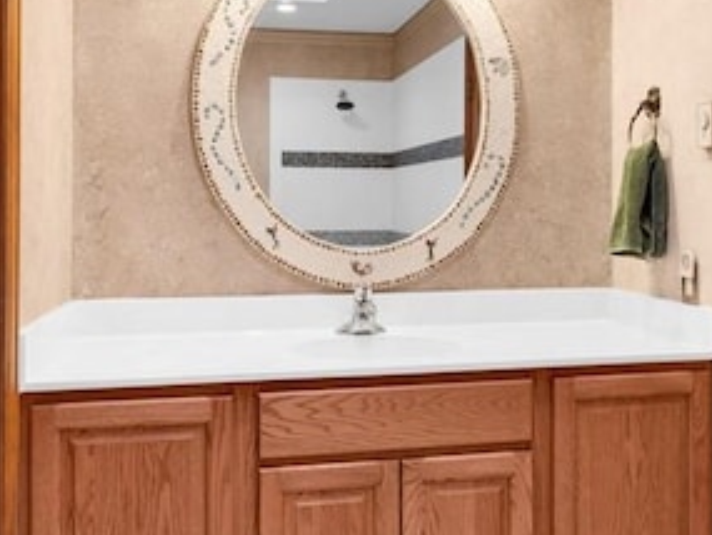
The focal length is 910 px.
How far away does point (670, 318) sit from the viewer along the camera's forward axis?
240cm

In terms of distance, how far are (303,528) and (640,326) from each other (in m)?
1.12

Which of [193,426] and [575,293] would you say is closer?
[193,426]

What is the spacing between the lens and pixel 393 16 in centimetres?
263

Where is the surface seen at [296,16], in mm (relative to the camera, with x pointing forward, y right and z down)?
(2579, -170, -720)

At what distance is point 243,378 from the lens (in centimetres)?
203

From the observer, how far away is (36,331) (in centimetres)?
208

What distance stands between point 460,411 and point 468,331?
53 cm

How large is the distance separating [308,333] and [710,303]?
1084mm

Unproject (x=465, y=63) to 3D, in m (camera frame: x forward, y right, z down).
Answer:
(2.68, 0.33, -0.61)

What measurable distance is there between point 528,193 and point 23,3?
4.93 feet

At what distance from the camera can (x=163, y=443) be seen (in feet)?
6.69

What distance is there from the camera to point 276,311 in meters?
2.62

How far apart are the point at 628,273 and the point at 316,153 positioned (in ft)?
3.27

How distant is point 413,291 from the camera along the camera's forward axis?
2.70m

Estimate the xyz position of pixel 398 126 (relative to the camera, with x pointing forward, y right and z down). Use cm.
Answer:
(264, 13, -41)

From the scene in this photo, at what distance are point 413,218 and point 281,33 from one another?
0.66 metres

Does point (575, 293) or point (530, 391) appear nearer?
point (530, 391)

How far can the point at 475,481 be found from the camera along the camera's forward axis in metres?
2.17

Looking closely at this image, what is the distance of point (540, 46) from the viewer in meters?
2.72

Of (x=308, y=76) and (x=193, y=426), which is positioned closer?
(x=193, y=426)
